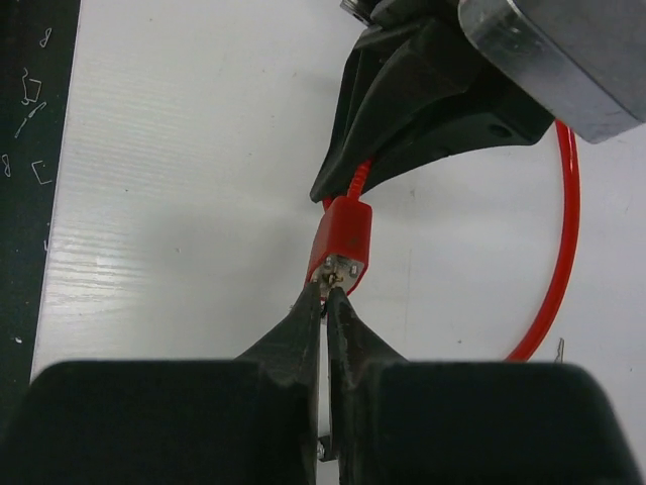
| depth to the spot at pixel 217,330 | 24.9 cm |
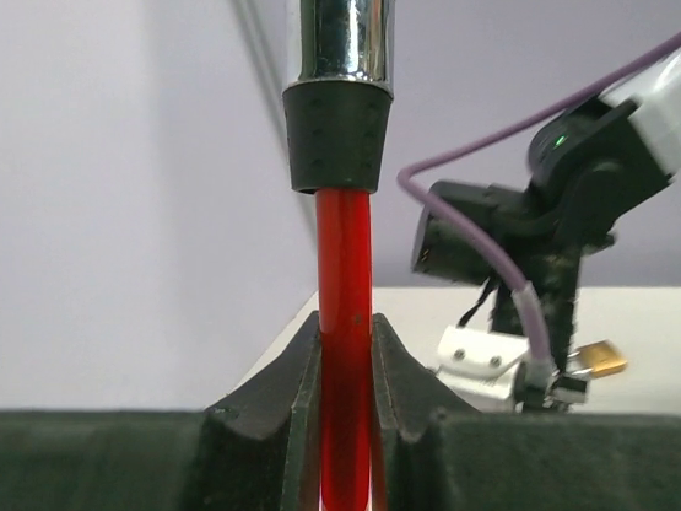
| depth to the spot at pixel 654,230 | 68.6 cm |
